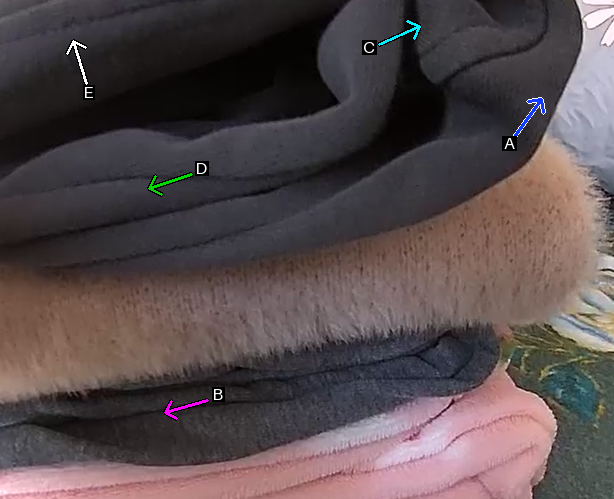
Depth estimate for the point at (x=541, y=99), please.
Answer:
About 8.2 cm
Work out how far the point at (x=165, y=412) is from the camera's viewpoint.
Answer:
About 13.6 cm
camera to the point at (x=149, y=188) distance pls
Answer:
About 9.5 cm
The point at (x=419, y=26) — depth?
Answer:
About 8.7 cm
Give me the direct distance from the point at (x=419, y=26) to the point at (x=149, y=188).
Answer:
About 5.4 cm
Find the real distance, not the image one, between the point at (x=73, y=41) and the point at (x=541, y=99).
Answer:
About 8.1 cm
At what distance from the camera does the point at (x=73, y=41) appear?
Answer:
About 8.9 cm
